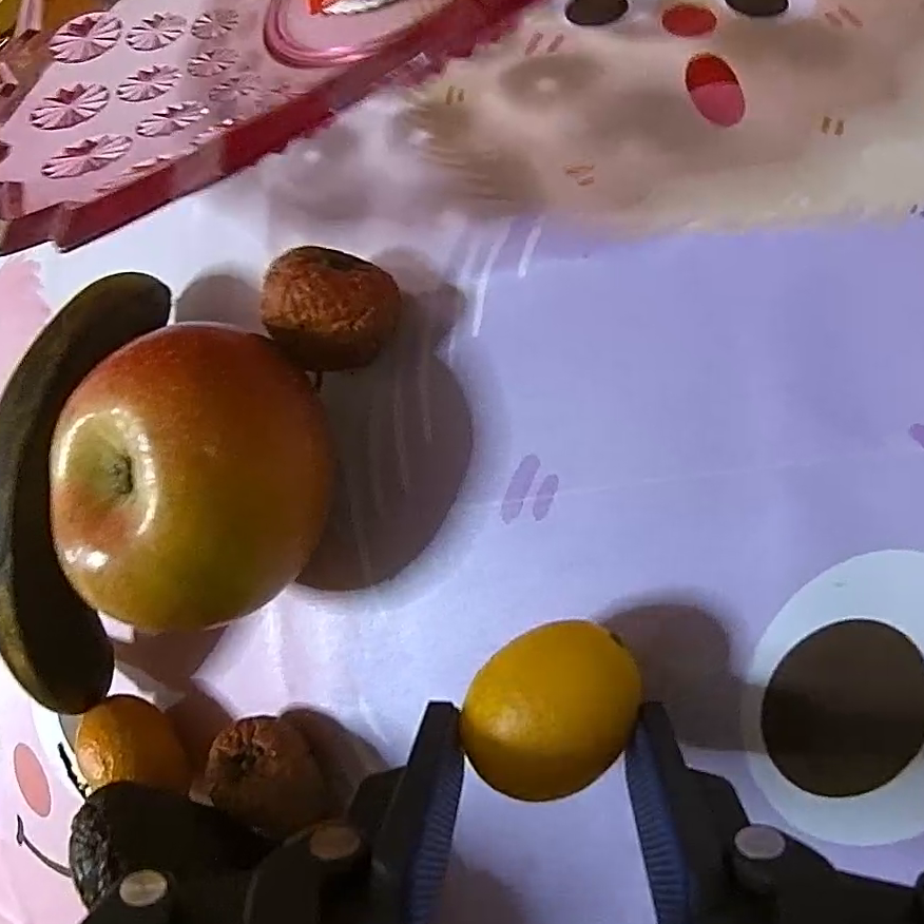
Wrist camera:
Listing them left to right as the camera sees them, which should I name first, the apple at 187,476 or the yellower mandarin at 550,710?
the apple
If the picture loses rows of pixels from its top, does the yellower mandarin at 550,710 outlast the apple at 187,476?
yes
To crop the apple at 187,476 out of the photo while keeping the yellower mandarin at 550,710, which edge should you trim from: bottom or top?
top
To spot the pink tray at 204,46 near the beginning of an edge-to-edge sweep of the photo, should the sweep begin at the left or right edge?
left
